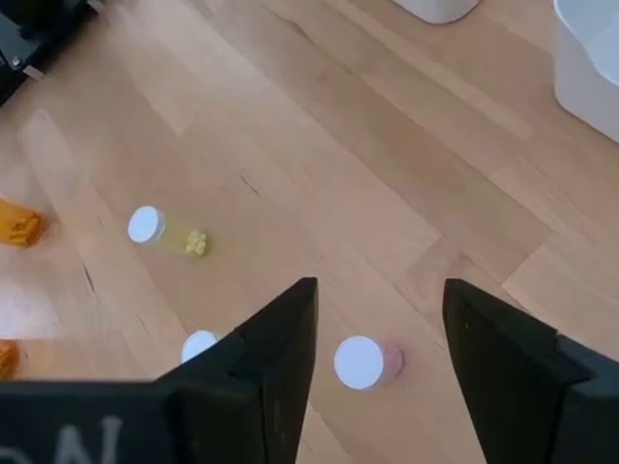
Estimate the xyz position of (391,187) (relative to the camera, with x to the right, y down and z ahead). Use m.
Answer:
(0.059, -0.032, 0.295)

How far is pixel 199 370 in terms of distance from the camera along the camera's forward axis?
0.06 meters

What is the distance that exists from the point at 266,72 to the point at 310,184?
12.2 cm

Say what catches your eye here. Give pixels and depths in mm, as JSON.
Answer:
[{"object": "pink bottle", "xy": [360, 364], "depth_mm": 209}]

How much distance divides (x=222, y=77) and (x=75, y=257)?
21.5 cm

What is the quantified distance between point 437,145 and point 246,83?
18.5 cm

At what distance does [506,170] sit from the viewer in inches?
10.46

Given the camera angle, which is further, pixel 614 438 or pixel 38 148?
pixel 38 148

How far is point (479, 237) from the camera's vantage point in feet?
0.86

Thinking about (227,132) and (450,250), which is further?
(227,132)

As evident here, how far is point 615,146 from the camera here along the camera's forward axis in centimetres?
24.3

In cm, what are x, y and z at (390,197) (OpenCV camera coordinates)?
(5.8, -2.4, 29.3)

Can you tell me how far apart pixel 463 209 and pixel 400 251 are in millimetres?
50

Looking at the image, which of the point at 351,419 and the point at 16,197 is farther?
the point at 16,197

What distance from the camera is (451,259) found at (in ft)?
0.87

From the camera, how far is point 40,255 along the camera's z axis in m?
0.42

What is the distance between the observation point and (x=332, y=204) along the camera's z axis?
31.0 cm

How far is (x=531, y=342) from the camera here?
2.75 inches
